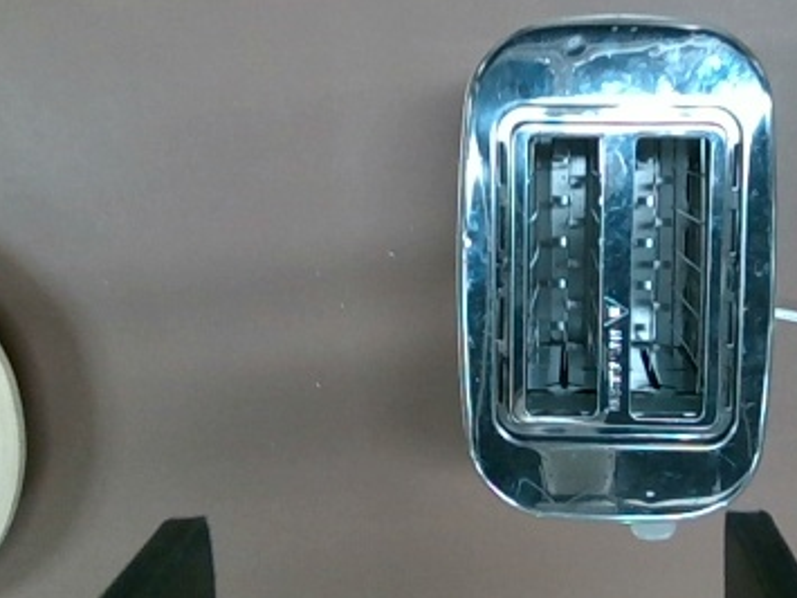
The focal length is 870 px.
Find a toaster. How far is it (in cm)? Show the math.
Location: (616, 268)
Endpoints: (616, 19), (616, 520)
Size in the image = 520 − 19 = 501 px
True size ≈ 24.2 cm
Depth = focal length × true size / size in the image = 870 × 24.2 / 501 = 42.0 cm
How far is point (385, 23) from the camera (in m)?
0.59
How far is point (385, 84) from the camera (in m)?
0.59
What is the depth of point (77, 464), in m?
0.63
